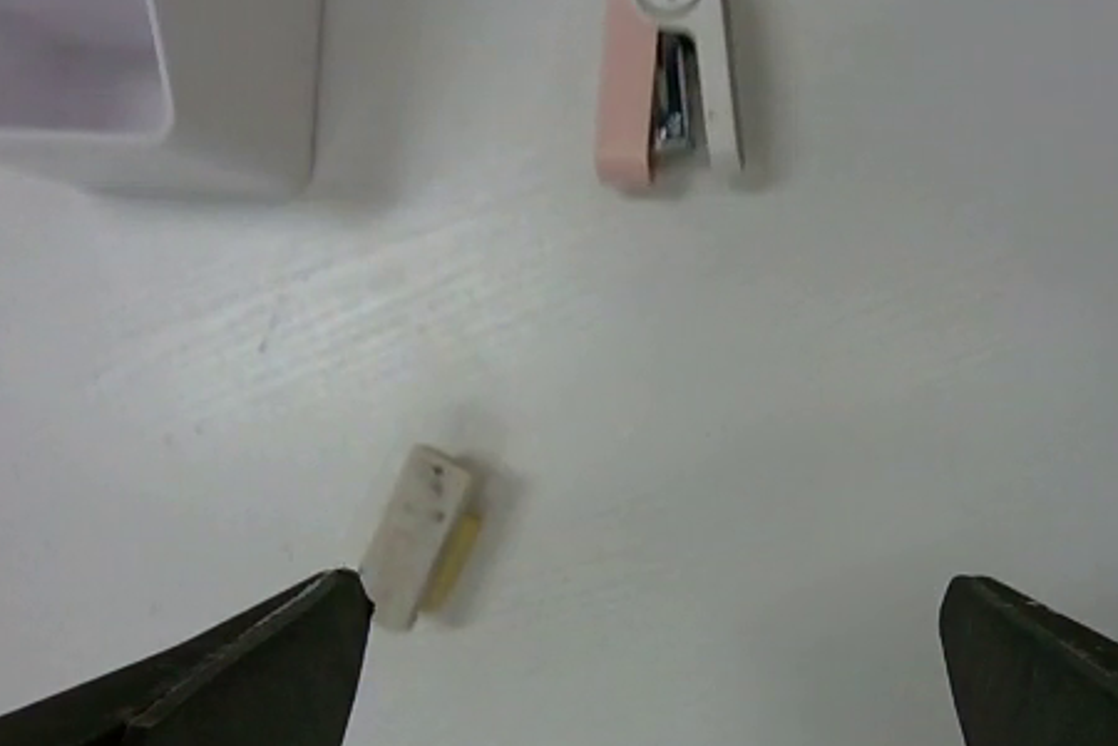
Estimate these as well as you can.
Query: Horizontally speaking, is the small white eraser block at <433, 498> between the pink stapler and the right edge of the image?
Result: No
Query: If the image is turned a quarter turn clockwise, does the pink stapler end up higher or lower than the small white eraser block at <433, 498>?
Result: Lower
Query: Which way should the wrist camera pan, left or right, to bring the white three-compartment container at <90, 26> to the middle of the image?
Result: Left
Query: If this photo were flipped upside down, would the pink stapler appear above the small white eraser block at <433, 498>?
Result: No
